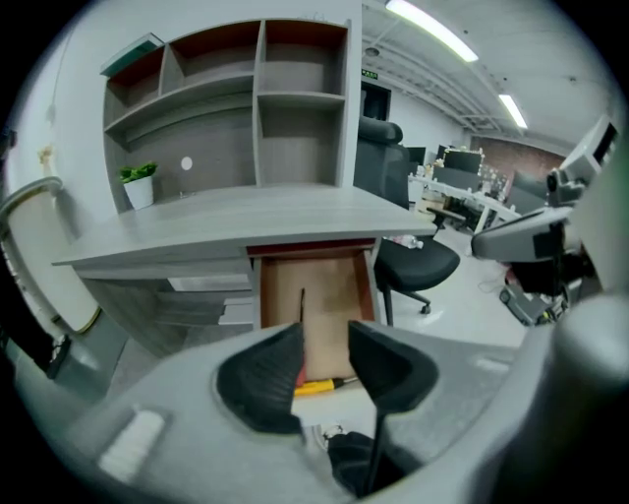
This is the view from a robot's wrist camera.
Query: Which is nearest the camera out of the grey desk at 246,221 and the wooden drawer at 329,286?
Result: the grey desk
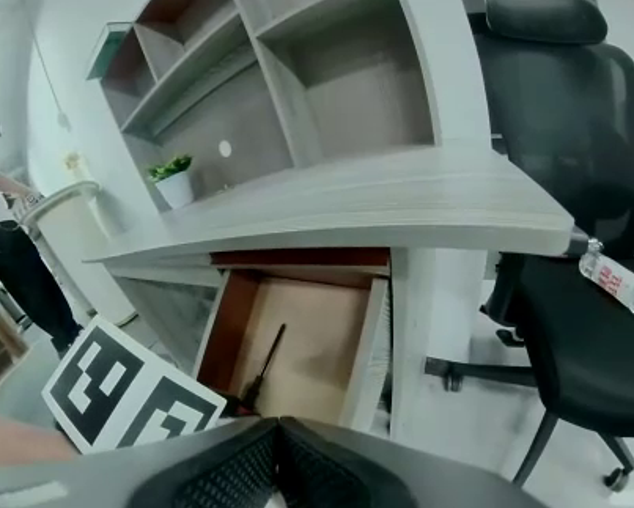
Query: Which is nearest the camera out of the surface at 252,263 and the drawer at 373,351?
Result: the drawer at 373,351
